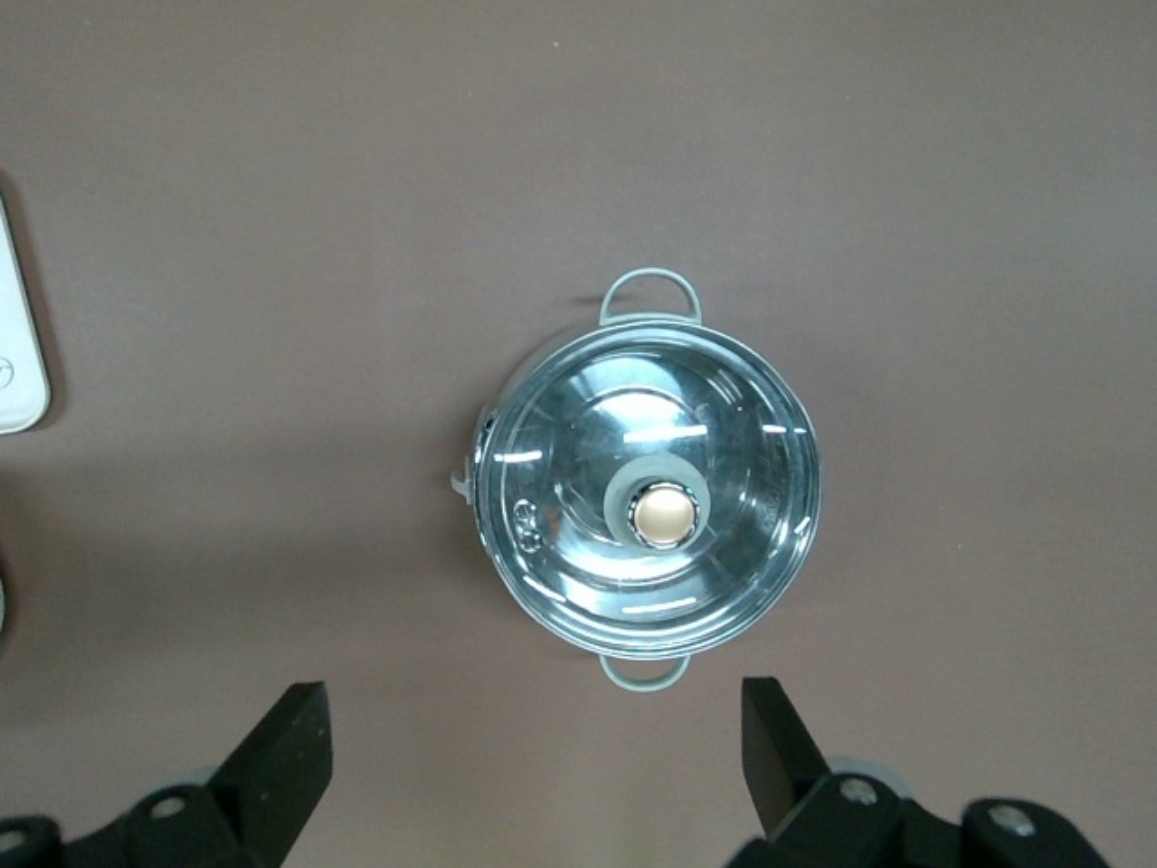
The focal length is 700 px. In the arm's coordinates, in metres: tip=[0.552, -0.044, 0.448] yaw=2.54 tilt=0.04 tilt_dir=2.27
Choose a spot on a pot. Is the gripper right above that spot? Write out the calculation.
Pot: at (642, 489)
Where the gripper would land: (547, 446)
Error right in the picture ≈ 0.061 m
Error up in the picture ≈ -0.011 m
Picture right, in the arm's axes = (cos(yaw), sin(yaw)) = (cos(2.54), sin(2.54)) = (-0.824, 0.566)
Picture up, in the arm's axes = (-sin(yaw), cos(yaw)) = (-0.566, -0.824)
Move = error right × picture right + error up × picture up = 0.061 × (-0.824, 0.566) + (-0.011) × (-0.566, -0.824) = (-0.044, 0.044) m
Goal = tip + move = (0.552, -0.044) + (-0.044, 0.044) = (0.508, 0.000) m
Distance to move = √((-0.044)² + 0.044²) = 0.062 m
Lined up (within 0.02 m)? 0.062 ≥ 0.02, so no
